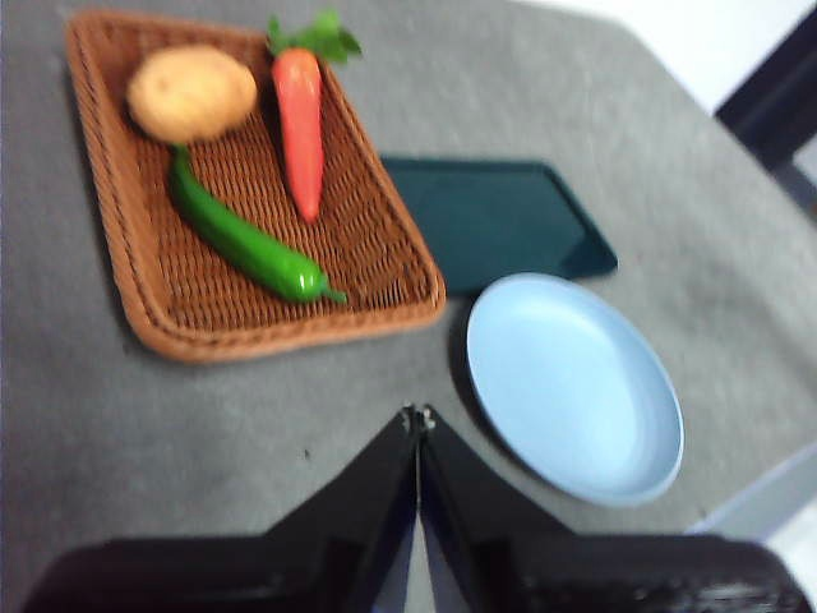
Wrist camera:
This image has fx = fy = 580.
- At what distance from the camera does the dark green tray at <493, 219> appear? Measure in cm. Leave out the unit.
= 55.3
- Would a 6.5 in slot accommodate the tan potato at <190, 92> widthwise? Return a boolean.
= True
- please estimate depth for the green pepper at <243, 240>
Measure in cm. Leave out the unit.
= 36.9
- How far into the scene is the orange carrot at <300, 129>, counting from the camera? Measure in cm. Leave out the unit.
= 44.8
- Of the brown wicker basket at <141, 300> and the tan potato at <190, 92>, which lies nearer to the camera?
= brown wicker basket
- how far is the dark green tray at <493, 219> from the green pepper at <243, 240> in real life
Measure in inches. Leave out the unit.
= 10.3
